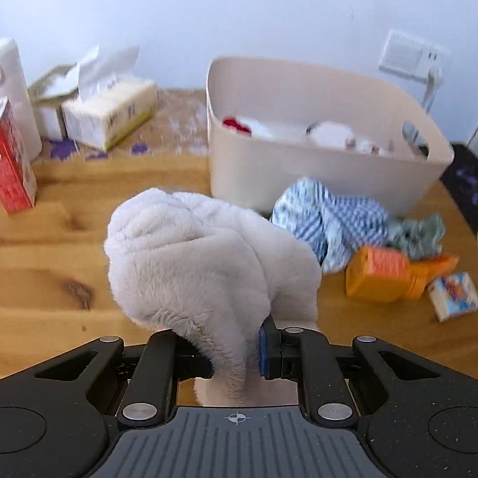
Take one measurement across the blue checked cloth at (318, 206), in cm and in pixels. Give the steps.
Physical span ≈ 9.2 cm
Edge pixels: (295, 183), (360, 246)
Span in pixels = √((360 − 295)² + (246 − 183)²) = 91 px
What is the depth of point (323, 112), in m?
0.47
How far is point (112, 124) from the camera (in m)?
0.40
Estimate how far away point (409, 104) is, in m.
0.41
